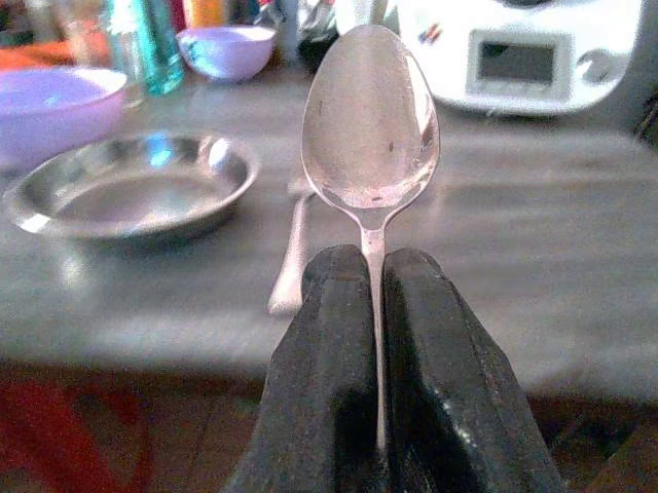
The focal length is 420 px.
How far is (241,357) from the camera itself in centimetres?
20.5

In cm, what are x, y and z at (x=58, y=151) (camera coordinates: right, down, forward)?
(-21.1, -7.0, 32.4)

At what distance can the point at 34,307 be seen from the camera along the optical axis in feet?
0.74

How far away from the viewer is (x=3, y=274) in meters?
0.25

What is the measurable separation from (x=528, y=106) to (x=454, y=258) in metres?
0.32

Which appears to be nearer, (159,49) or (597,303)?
(597,303)

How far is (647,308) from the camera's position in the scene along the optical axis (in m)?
0.23

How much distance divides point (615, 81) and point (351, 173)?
51.0 centimetres

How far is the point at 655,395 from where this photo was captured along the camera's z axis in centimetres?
19.5

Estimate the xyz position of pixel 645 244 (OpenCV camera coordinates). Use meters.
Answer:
(0.218, 0.003, 0.283)

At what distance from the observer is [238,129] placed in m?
0.45

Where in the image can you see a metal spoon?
(370,117)

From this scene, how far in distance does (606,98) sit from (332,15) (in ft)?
1.40

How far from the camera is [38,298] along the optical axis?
0.23 metres

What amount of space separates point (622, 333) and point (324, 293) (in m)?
0.21

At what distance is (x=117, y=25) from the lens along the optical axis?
0.47 m

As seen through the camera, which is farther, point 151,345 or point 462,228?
point 462,228

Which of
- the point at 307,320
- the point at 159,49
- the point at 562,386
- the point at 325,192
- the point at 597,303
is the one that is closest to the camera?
the point at 307,320
